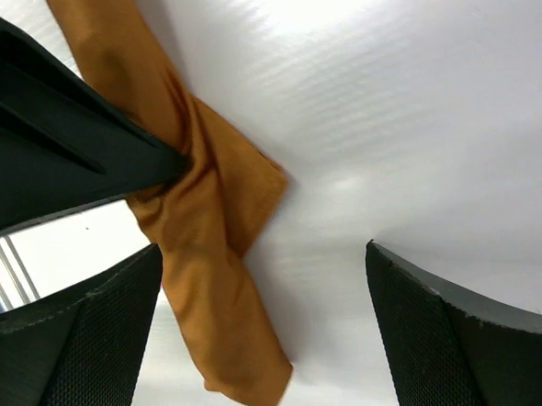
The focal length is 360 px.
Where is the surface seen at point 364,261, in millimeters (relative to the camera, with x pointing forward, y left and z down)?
(156, -40, 25)

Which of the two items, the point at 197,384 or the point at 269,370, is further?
the point at 197,384

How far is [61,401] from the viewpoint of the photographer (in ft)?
0.250

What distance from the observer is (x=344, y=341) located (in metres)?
0.175

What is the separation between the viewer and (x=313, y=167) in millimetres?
150

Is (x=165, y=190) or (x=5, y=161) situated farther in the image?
(x=165, y=190)

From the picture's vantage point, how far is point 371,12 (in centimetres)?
12.2

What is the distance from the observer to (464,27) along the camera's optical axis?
0.373ft

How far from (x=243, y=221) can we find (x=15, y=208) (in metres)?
0.088

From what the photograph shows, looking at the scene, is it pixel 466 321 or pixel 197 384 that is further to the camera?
pixel 197 384

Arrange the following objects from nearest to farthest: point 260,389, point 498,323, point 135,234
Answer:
point 498,323, point 260,389, point 135,234

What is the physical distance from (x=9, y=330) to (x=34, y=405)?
0.016 meters

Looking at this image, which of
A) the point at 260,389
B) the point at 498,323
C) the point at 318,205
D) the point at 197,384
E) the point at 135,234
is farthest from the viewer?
the point at 197,384

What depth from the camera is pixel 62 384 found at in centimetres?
7.6

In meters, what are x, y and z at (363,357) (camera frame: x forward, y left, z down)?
(0.174, -0.045, 0.075)

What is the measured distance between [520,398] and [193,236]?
0.127 metres

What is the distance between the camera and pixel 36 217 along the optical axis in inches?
4.40

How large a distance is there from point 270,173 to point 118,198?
0.211 feet

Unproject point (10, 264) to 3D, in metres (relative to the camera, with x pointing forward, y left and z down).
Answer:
(0.278, 0.206, 0.048)

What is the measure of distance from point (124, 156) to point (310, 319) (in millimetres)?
115

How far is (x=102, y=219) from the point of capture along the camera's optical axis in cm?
21.6

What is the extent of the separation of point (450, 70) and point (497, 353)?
0.092 m

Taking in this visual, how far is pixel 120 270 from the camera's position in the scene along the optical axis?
0.111m
